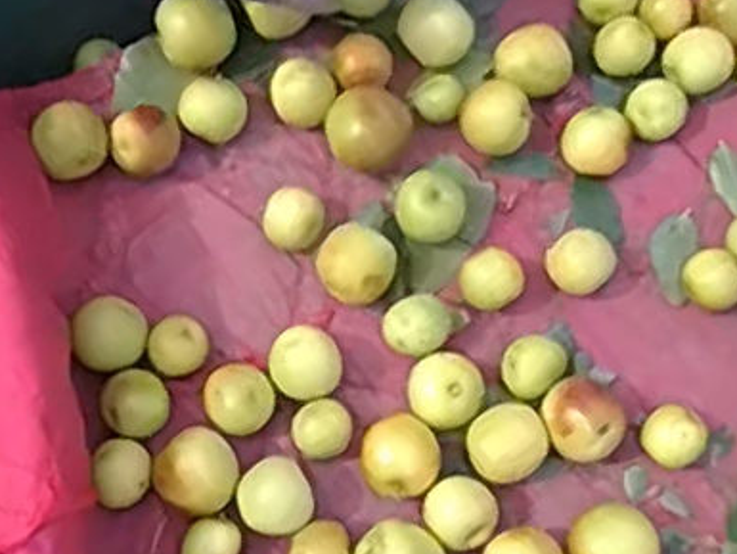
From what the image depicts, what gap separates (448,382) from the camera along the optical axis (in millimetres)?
499

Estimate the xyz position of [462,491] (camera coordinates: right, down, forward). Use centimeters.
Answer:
(4.2, 9.5, 49.3)

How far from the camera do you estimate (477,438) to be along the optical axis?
0.497 m

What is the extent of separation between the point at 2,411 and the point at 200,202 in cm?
15.7

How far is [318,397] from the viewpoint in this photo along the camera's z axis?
1.644 feet

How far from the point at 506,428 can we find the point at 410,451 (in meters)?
0.044

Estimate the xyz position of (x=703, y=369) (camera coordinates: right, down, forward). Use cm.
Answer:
(16.0, 4.4, 53.3)

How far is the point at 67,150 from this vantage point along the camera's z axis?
528 millimetres

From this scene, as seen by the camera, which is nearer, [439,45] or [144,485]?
[144,485]

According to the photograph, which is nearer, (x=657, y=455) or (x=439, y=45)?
(x=657, y=455)

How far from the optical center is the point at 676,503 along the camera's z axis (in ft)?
1.695

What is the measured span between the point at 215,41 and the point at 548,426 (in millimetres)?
249

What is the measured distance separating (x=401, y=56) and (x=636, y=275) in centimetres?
16.1

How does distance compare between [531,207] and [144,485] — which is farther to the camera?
[531,207]

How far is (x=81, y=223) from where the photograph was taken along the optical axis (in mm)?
541

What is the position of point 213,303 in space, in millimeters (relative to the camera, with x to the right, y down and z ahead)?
(-74, 13, 540)

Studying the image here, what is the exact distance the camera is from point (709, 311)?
0.542 metres

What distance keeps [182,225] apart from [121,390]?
0.092 metres

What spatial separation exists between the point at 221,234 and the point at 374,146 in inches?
3.37

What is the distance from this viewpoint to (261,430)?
507 mm

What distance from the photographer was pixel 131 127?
0.536 m
